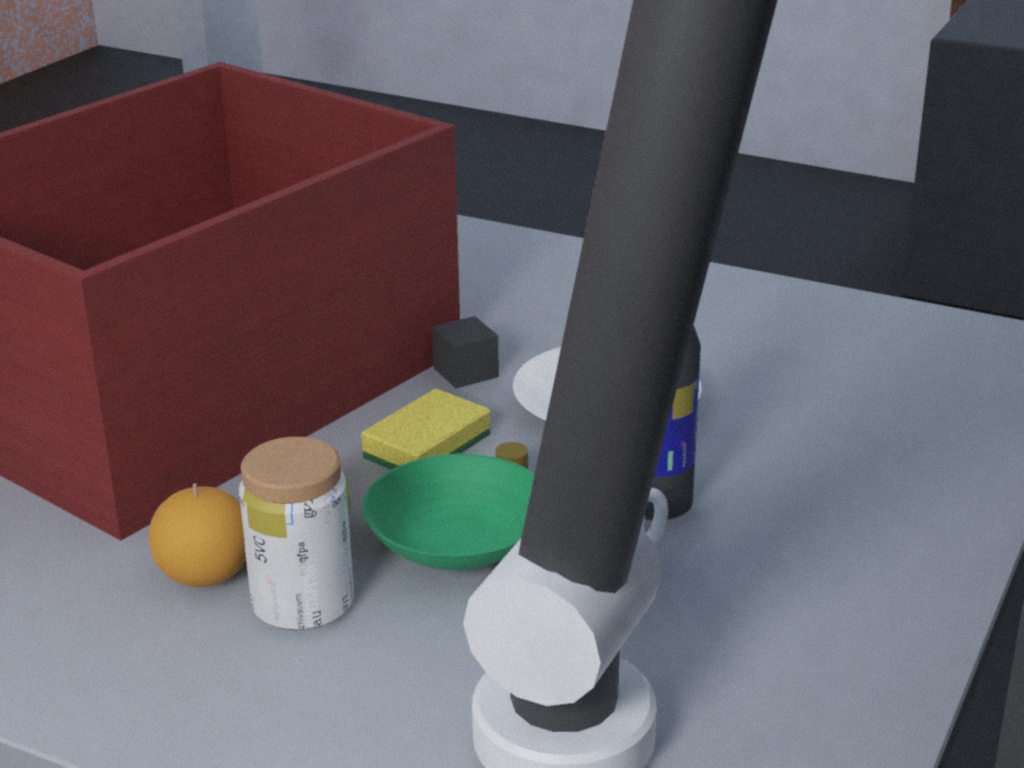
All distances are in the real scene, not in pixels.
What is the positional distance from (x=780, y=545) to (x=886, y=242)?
214.1 cm

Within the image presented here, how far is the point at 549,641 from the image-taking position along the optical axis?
94.1 centimetres

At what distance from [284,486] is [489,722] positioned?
21.3 cm

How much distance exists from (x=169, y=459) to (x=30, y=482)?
12.8cm

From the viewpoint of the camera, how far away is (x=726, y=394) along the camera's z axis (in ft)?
4.71

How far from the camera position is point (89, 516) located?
4.130 ft

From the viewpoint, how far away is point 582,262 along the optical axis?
0.85 meters

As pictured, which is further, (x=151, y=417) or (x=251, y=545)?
(x=151, y=417)

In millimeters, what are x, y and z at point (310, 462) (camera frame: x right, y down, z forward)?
(-137, 54, 1108)

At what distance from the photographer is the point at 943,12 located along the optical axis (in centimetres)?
335.0

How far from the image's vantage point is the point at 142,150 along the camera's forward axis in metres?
1.52

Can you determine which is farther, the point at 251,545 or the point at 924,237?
the point at 924,237

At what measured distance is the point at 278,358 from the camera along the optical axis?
1.32m

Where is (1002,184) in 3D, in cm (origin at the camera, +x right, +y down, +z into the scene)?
(86.2, -35.1, 285.7)

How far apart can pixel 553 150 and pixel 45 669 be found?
2.76m

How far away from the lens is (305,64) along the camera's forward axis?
4.19 m

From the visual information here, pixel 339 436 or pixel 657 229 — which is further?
pixel 339 436
